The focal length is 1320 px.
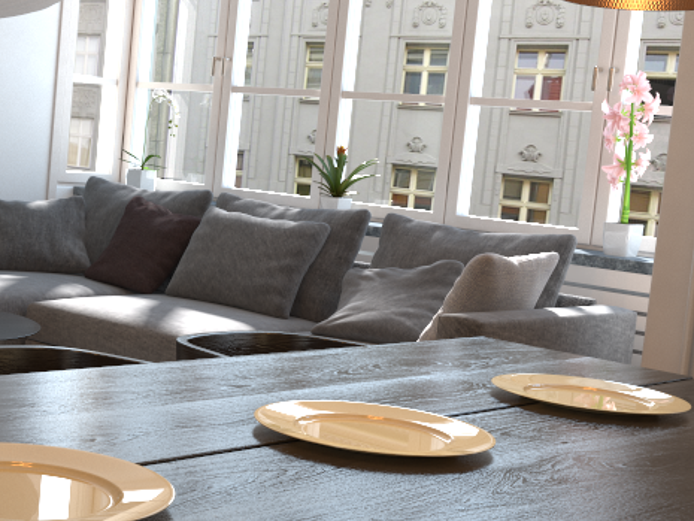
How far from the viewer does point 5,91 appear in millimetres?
6348

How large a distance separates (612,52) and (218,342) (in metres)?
2.89

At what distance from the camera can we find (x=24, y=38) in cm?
640

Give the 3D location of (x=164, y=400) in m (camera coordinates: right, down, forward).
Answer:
(-0.29, 0.22, 2.07)

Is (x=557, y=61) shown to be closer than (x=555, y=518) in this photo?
No

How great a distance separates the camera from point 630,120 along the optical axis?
494cm

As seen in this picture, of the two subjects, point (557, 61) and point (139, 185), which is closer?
point (139, 185)

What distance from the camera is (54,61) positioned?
657cm

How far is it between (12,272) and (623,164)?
8.66ft

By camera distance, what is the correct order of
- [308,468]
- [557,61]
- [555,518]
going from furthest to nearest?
[557,61] → [308,468] → [555,518]

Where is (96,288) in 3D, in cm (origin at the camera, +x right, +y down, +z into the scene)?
(-107, 12, 557)

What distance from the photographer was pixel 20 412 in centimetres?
186

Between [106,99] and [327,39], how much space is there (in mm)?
38367

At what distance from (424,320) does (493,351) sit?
1642 millimetres

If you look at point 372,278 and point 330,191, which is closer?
point 372,278

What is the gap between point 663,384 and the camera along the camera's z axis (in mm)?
2815

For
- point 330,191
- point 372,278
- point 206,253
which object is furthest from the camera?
point 330,191

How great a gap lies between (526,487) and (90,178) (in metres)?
4.85

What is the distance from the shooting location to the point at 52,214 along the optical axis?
6.03m

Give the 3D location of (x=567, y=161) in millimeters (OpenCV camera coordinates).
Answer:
(10125, -4548, 62713)

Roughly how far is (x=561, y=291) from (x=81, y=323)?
1.82 m

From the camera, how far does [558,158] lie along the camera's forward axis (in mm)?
62950

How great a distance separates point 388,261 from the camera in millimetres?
5107
